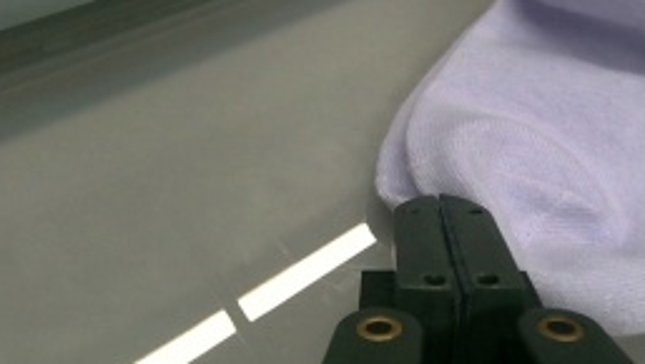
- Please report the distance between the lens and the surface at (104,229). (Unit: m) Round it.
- Approx. 0.12 m.
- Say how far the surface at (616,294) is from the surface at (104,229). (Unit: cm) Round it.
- Approx. 10 cm.
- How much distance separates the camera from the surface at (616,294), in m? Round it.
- Approx. 0.09 m.
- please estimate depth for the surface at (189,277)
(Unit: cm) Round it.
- Approx. 11 cm.
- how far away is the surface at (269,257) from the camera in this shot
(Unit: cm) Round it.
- Approx. 12 cm.
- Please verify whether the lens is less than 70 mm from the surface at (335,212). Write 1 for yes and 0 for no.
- 0
